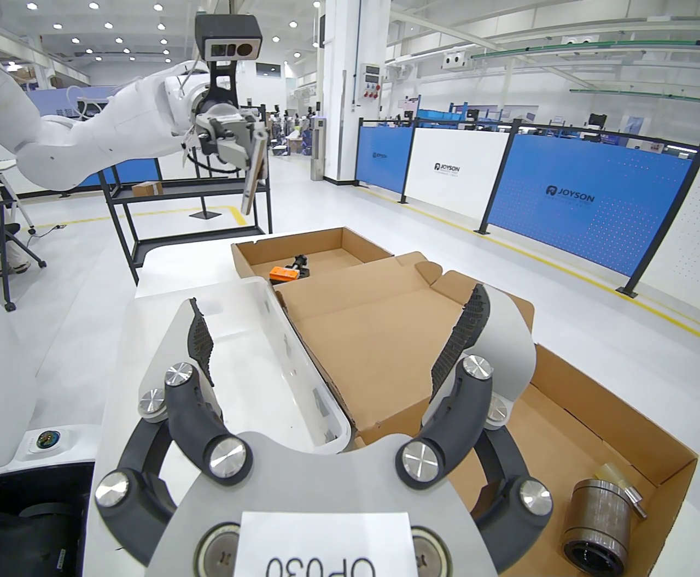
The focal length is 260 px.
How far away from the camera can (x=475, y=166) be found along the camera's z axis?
2996 millimetres

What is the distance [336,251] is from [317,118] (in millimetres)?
4894

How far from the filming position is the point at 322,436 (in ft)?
0.880

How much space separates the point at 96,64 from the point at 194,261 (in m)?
7.755

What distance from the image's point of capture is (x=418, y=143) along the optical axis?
363.1cm

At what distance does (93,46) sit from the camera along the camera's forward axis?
16.149 ft

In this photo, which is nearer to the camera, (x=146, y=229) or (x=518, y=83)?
(x=146, y=229)

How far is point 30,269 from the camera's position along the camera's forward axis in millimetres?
2050

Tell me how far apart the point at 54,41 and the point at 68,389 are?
25.297ft

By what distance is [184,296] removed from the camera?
15.52 inches

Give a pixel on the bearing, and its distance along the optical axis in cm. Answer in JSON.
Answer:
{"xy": [596, 516], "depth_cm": 20.8}

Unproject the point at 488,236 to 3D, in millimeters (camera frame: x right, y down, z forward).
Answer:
(1805, -560, 2930)

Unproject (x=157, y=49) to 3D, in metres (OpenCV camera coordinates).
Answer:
(-3.555, -4.972, 5.226)

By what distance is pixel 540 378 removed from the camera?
376 mm

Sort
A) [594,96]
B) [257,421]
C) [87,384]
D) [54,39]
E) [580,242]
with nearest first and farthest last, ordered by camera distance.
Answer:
[257,421]
[87,384]
[580,242]
[594,96]
[54,39]

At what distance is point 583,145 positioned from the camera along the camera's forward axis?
2079 millimetres

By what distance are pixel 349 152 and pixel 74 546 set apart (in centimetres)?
524.5

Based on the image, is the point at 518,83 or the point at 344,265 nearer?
the point at 344,265
